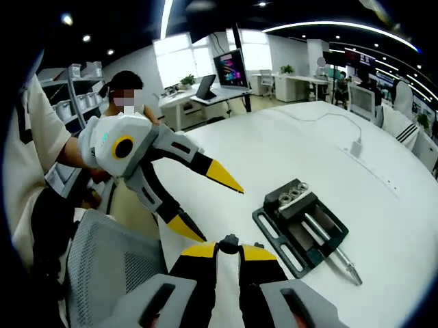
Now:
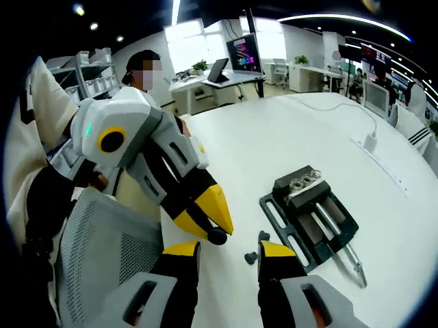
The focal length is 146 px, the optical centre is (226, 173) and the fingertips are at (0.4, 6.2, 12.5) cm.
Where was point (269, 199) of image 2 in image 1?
[261, 212]
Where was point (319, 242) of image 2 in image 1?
[311, 249]
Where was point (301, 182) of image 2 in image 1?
[289, 196]
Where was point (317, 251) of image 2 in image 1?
[309, 257]
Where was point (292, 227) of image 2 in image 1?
[284, 237]
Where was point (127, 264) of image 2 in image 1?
[133, 280]
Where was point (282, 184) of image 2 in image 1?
[272, 198]
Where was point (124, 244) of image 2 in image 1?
[128, 263]
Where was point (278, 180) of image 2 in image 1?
[268, 195]
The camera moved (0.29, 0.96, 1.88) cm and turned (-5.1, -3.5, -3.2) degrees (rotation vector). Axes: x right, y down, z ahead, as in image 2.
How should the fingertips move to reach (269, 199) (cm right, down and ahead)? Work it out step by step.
Same point in image 1: (261, 212)
Lens distortion: small
Without the rotation = (261, 212) rotated by (5.1, 3.5, 3.2) degrees = (268, 201)
Disparity in y = 201 - 199 = 2 px, too small to triangulate
Depth by eye ≈ 24.4 cm
Right of the camera ≈ 7.6 cm
Down from the camera ≈ 4.4 cm
From the fingertips = (right, down, depth) - fingertips = (7.6, 4.4, 24.4) - (0.4, 6.2, 12.5) = (7.2, -1.8, 11.9) cm
Between the fingers? no
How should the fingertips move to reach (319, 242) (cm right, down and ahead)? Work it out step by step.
Same point in image 1: (311, 249)
Lens distortion: too large to triangulate
Depth by eye ≈ 15.6 cm
Right of the camera ≈ 13.1 cm
Down from the camera ≈ 9.7 cm
From the fingertips = (right, down, depth) - fingertips = (13.1, 9.7, 15.6) - (0.4, 6.2, 12.5) = (12.7, 3.5, 3.1) cm
Between the fingers? no
